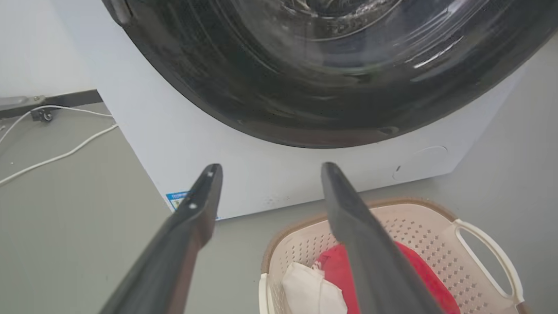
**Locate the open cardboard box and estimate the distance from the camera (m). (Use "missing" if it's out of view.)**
missing

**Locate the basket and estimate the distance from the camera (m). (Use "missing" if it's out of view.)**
(437, 240), 0.398 m

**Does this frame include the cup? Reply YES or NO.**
NO.

